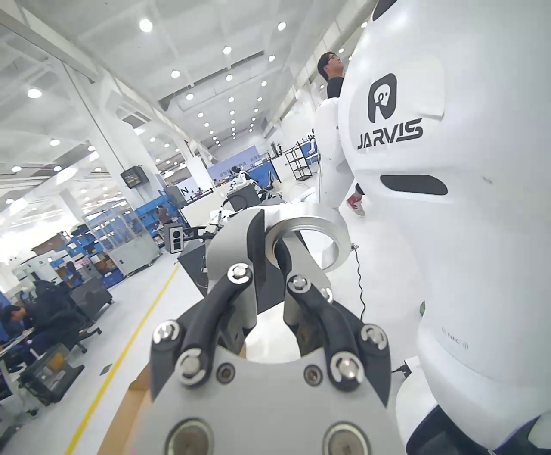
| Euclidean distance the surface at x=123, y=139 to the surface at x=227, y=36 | 3.9 meters |
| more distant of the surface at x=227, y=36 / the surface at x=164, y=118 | the surface at x=164, y=118 |
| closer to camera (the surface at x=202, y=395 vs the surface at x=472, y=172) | the surface at x=202, y=395 |
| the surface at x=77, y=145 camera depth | 5.5 meters |
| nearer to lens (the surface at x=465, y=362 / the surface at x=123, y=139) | the surface at x=465, y=362 |
